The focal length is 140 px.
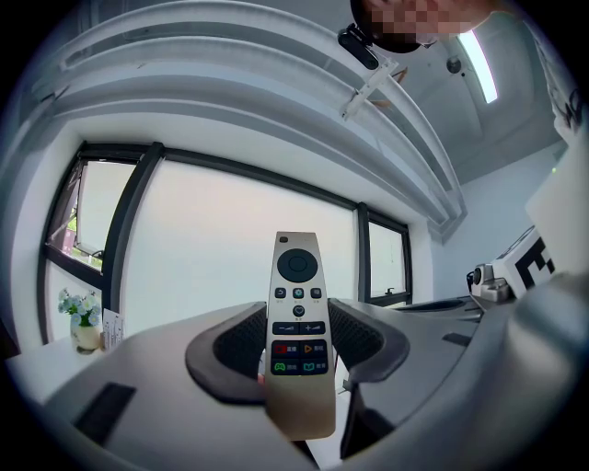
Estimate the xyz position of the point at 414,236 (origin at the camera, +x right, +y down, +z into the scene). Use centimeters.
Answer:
(146.0, 2.3, 140.4)

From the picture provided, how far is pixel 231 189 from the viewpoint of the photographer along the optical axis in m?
0.83

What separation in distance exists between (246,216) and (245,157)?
37.9cm

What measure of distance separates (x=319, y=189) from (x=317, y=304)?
3.485 feet

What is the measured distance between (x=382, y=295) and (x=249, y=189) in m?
1.46

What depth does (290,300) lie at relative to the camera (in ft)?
0.30

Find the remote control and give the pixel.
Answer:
(298,322)

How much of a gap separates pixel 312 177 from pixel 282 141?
0.35m

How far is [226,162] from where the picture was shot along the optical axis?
0.79m

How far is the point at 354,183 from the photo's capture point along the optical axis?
938 mm

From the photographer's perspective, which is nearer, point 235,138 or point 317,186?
point 235,138

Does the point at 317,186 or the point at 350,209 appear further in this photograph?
the point at 350,209

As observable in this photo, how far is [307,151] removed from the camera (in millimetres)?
711

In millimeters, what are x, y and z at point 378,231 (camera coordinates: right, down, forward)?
(841, -37, 1287)

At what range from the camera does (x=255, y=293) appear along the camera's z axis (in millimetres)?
753

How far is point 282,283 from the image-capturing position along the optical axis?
9.9cm

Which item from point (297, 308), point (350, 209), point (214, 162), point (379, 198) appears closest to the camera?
point (297, 308)

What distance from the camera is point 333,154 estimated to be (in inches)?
31.69
